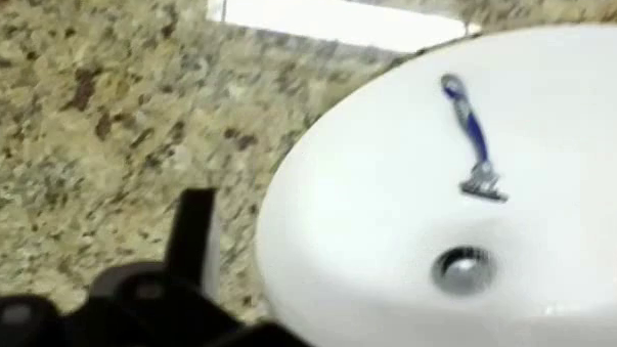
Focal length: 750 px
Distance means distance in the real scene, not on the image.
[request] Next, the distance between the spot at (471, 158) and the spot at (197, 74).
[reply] 18.6cm
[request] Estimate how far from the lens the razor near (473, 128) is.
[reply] 47.7cm
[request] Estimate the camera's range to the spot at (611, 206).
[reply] 52.1cm
